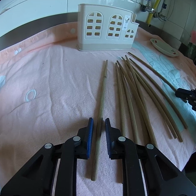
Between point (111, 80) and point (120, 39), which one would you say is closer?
point (111, 80)

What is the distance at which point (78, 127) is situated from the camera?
12.0cm

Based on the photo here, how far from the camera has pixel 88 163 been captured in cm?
9.3

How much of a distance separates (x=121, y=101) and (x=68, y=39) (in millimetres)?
303

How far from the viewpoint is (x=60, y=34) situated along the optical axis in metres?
0.256

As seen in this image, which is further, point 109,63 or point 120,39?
point 120,39

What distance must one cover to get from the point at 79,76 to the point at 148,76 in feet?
0.525

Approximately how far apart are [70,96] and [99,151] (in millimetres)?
96

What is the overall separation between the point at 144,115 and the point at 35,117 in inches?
6.81

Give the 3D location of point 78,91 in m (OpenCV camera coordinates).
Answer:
(-0.034, -0.011, 0.154)

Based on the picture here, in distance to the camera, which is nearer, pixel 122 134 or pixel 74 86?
pixel 122 134

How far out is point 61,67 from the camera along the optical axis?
188mm

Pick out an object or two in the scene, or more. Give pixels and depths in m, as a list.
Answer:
- long brown bamboo chopstick (101, 105): 0.141 m
- cream plastic utensil holder (106, 30): 0.205 m

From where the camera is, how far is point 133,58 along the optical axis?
0.251 meters

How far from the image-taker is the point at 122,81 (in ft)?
0.586

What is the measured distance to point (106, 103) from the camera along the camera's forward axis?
147 millimetres

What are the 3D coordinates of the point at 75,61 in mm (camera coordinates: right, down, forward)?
(-55, -88, 206)

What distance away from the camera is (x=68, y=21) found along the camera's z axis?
0.245 metres
